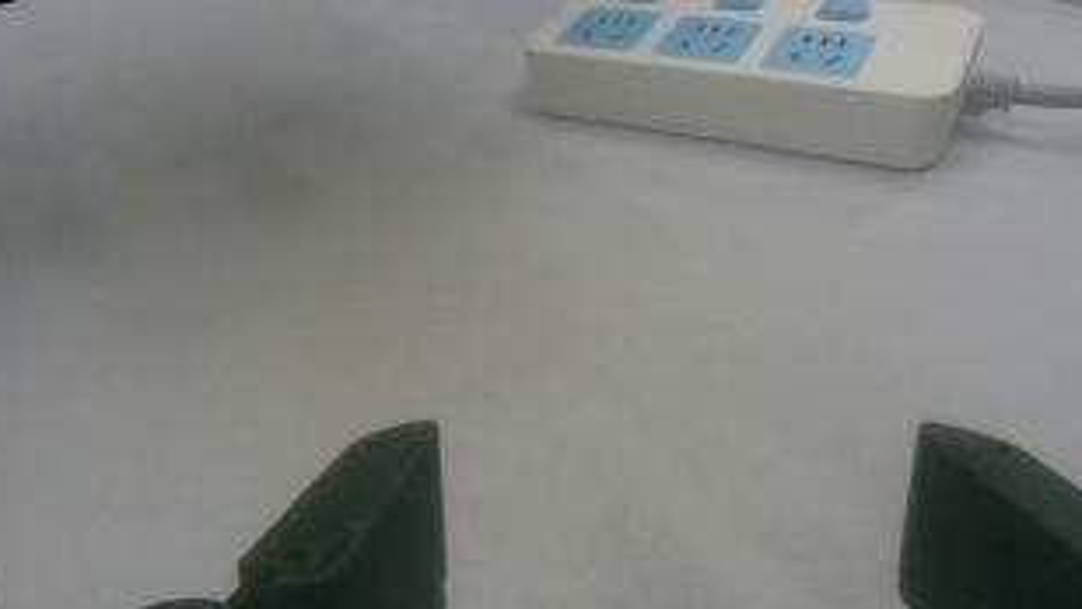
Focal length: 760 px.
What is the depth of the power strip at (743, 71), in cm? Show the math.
True size ≈ 16.3 cm
Edges: (526, 53), (966, 90)
Apparent size = √((966 - 526)² + (90 - 53)²) = 442 px
Depth = focal length · true size / apparent size = 760 · 16.3 / 442 = 28.0 cm
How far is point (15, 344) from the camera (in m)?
0.25
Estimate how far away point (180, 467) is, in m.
0.21
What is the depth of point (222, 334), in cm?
24.7
